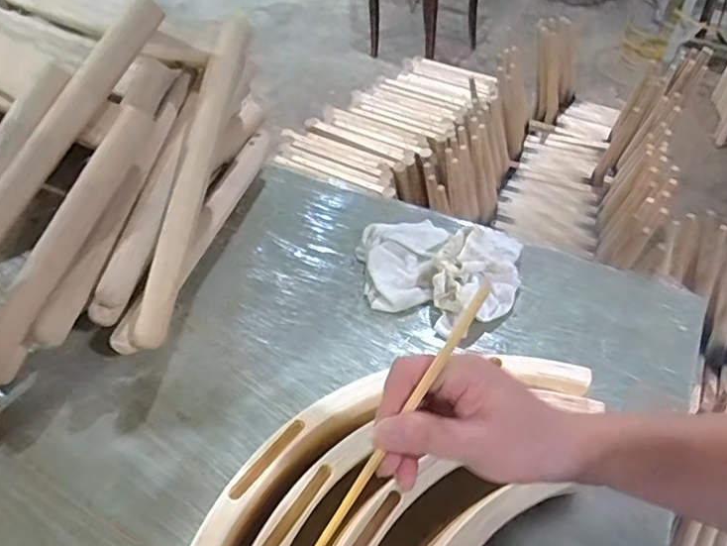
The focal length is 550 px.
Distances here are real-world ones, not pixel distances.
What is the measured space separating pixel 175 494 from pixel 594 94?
2605 mm

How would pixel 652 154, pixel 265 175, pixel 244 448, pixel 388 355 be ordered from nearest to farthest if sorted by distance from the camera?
pixel 244 448, pixel 388 355, pixel 265 175, pixel 652 154

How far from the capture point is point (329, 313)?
720 millimetres

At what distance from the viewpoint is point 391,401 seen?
0.304 metres

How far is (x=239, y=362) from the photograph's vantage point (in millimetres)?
671

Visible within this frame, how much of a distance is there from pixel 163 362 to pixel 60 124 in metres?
0.288

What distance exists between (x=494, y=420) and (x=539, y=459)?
32mm

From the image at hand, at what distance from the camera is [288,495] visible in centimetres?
46.1

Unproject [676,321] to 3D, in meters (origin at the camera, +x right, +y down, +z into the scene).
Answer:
(0.405, 0.063, 0.686)

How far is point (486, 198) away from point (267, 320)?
867 millimetres

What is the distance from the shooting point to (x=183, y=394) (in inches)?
25.17

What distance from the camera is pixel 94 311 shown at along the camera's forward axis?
640mm

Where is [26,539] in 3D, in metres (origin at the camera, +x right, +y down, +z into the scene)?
(-0.317, 0.252, 0.535)

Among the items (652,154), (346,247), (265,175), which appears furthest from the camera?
(652,154)

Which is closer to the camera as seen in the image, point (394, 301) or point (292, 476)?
point (292, 476)

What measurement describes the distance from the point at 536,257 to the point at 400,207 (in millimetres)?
216

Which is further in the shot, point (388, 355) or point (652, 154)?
point (652, 154)

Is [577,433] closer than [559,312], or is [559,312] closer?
[577,433]

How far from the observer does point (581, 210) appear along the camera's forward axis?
4.983 ft

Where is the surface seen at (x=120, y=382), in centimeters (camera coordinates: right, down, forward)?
(-27.9, 12.8, 65.8)

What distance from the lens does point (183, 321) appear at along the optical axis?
717mm

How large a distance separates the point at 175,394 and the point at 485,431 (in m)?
0.453

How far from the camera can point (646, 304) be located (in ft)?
2.324
